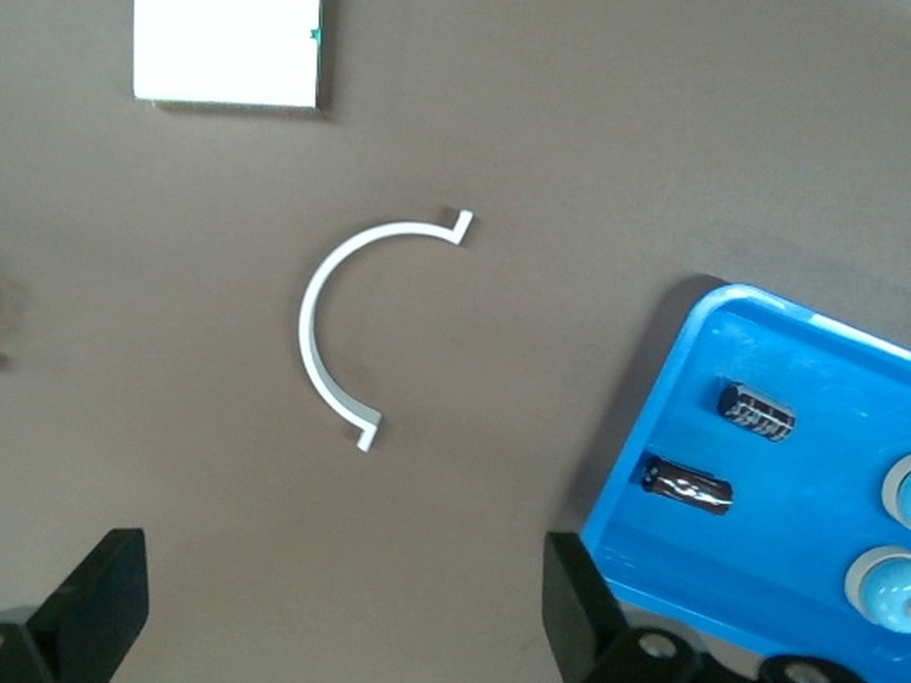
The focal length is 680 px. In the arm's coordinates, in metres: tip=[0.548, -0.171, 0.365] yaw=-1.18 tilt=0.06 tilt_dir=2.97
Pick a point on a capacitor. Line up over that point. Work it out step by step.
Capacitor: pixel (690, 485)
Where the gripper would land: (388, 327)
Gap right in the picture ≈ 0.231 m
Gap up in the picture ≈ -0.121 m
Picture right, in the arm's axes = (cos(yaw), sin(yaw)) = (cos(-1.18), sin(-1.18)) = (0.381, -0.925)
Picture up, in the arm's axes = (-sin(yaw), cos(yaw)) = (0.925, 0.381)
Move = gap right × picture right + gap up × picture up = 0.231 × (0.381, -0.925) + (-0.121) × (0.925, 0.381) = (-0.024, -0.260) m
Target = tip + move = (0.548, -0.171) + (-0.024, -0.260) = (0.524, -0.431) m
Distance to move = √((-0.024)² + (-0.260)²) = 0.261 m
Already lined up (within 0.02 m)? 0.261 ≥ 0.02, so no
